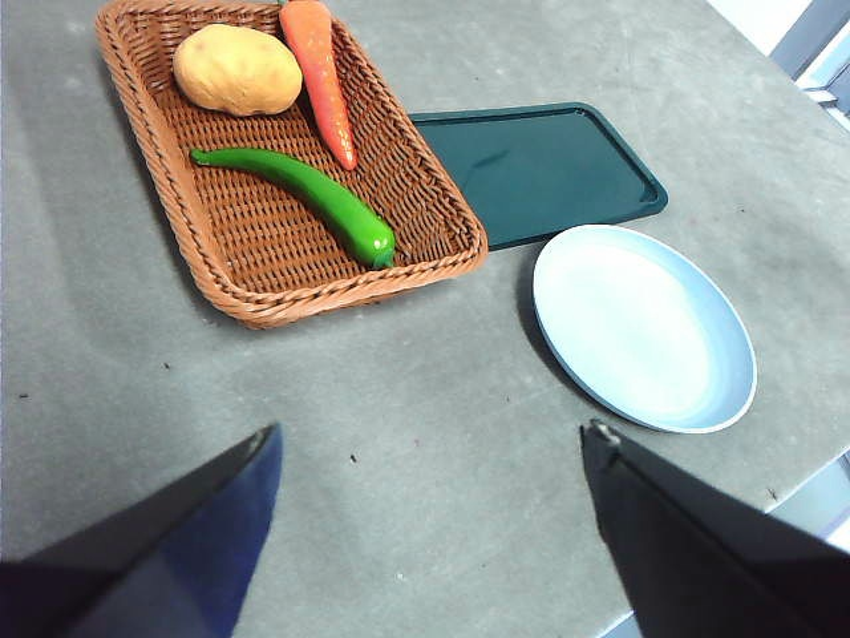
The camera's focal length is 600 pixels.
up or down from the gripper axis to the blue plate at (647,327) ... down
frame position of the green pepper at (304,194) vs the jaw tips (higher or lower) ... higher
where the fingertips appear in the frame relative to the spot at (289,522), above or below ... above
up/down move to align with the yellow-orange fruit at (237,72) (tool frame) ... 8.6 centimeters up
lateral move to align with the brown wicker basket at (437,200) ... 0.2 centimeters right
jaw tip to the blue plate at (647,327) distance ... 42.4 centimeters
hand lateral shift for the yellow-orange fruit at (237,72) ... 14.2 centimeters left
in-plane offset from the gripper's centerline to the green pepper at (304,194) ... 9.3 centimeters left, 0.4 centimeters up
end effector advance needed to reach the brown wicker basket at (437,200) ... 32.9 centimeters
